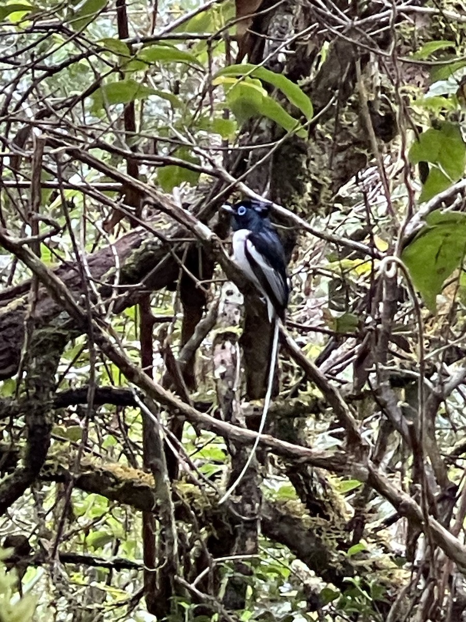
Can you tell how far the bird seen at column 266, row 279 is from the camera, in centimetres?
105.5 centimetres
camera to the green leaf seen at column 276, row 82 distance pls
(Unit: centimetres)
91.3 centimetres
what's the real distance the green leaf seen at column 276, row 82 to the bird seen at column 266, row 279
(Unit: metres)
0.203 metres
